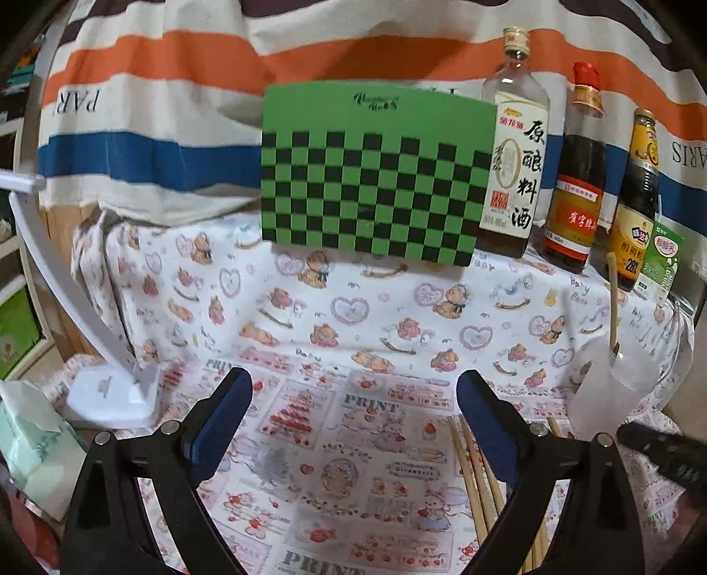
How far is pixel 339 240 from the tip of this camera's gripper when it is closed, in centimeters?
11.2

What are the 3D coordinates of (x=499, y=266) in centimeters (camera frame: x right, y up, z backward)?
(13.5, 2.7, -22.2)

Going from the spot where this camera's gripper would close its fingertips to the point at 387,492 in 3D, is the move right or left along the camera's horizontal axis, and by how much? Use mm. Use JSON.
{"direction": "right", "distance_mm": 27}

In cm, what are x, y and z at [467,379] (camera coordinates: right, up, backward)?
(4.8, -3.5, -10.1)

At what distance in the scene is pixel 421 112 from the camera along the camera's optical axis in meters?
0.15

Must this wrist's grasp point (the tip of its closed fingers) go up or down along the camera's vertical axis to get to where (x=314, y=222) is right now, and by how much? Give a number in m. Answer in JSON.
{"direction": "up", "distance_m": 0.092}

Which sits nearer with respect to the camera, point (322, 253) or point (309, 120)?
point (309, 120)

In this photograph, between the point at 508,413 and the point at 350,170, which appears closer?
the point at 508,413

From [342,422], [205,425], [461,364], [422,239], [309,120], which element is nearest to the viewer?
[205,425]

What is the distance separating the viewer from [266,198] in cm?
20.1

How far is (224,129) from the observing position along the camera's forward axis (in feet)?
0.75

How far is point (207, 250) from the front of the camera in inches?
10.15

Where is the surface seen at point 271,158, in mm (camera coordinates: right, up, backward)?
(-62, 105, -184)

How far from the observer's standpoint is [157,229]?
258 millimetres

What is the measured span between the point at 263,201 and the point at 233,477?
0.733 ft

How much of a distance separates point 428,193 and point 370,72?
7.32 inches

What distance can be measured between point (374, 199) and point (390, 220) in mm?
20

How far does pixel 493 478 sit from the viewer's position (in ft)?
0.56

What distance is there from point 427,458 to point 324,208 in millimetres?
224

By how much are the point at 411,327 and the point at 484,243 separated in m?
0.11

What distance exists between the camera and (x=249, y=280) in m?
0.26

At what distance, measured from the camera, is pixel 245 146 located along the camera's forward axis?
0.25 metres

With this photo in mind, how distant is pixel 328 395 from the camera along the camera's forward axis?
0.26 meters

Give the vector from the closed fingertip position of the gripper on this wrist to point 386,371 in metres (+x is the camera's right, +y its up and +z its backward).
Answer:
(0.039, -0.051, -0.166)

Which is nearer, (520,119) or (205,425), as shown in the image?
(205,425)

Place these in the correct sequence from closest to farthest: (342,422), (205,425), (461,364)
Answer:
1. (205,425)
2. (342,422)
3. (461,364)

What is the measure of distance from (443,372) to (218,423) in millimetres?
259
